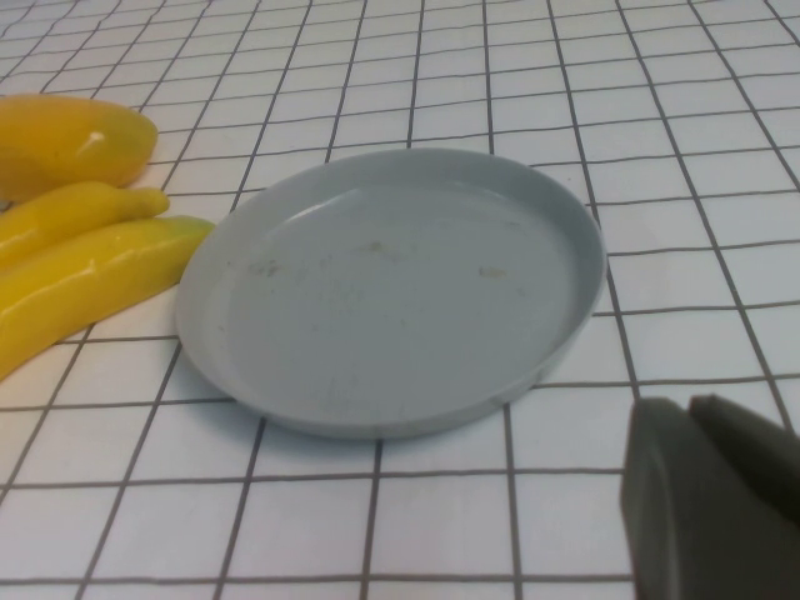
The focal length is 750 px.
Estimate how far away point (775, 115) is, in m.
0.411
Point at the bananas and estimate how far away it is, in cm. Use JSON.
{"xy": [88, 281], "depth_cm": 33.7}
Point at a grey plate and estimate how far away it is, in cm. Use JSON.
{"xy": [389, 288], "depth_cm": 34.2}
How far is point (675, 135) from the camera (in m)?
0.409
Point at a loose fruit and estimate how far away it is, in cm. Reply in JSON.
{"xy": [63, 143], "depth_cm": 41.3}
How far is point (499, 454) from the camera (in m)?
0.271
